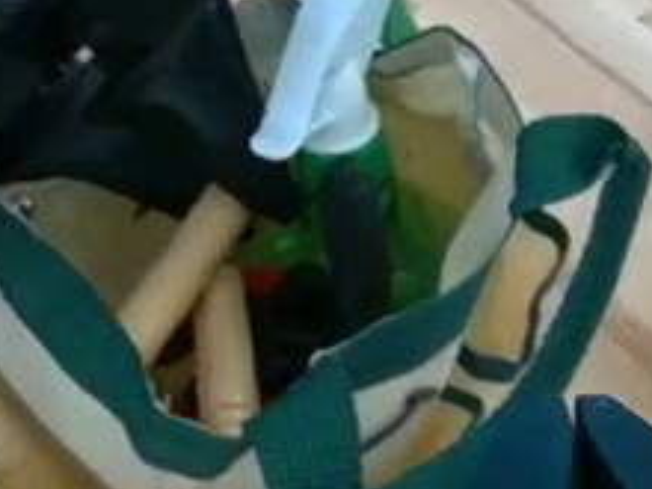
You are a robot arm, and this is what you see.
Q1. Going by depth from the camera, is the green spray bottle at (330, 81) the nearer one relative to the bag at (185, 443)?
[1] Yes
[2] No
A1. [2]

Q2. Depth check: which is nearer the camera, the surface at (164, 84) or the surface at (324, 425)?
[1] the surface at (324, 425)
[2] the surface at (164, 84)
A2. [1]

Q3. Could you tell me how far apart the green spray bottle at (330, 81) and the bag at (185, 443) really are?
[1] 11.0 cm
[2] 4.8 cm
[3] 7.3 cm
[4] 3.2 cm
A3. [1]

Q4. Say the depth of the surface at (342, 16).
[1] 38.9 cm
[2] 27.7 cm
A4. [2]

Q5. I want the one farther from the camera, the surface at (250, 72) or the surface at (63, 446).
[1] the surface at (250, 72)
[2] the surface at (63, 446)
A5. [1]

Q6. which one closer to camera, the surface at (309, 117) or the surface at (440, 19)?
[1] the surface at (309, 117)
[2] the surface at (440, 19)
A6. [1]

